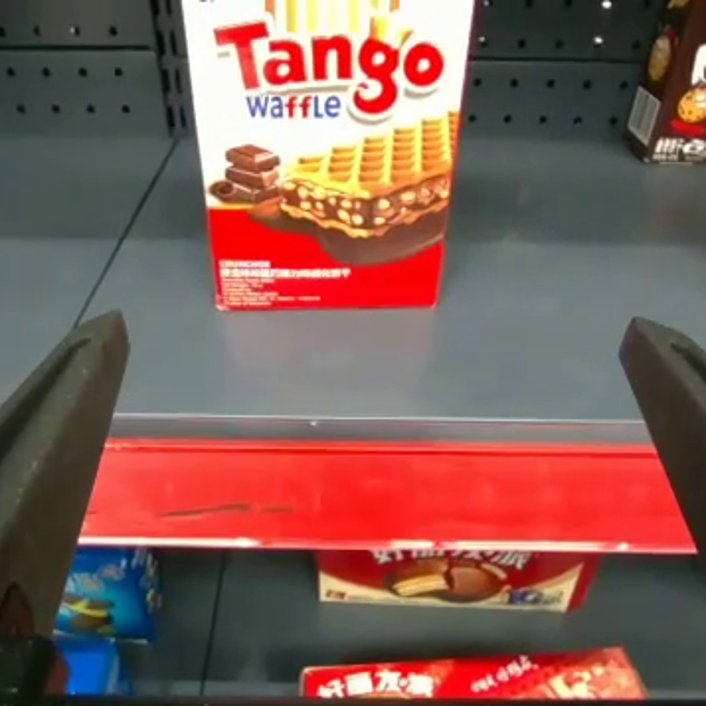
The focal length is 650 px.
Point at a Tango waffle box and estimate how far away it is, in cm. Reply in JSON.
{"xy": [325, 76], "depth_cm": 22.5}
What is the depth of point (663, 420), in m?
0.113
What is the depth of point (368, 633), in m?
0.619
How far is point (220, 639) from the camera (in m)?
0.611
